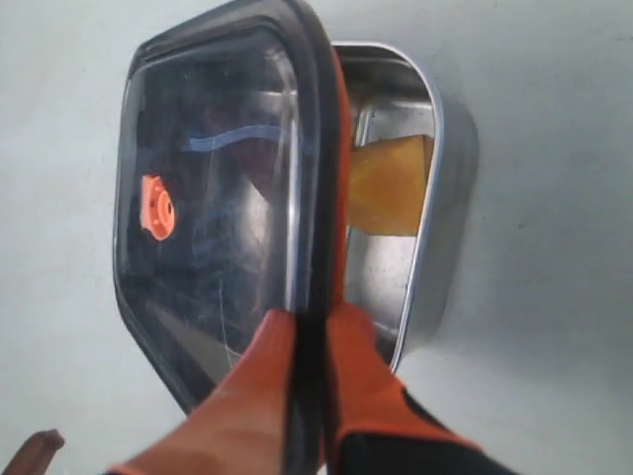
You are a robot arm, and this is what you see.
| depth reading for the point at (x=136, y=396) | 43 centimeters. |
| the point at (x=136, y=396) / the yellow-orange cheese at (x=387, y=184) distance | 33 centimeters. |
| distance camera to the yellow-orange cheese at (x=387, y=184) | 22 centimeters. |
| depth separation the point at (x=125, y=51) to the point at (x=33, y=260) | 16 centimeters. |
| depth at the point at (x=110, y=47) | 45 centimeters. |
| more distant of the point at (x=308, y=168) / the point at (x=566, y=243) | The point at (x=566, y=243). |
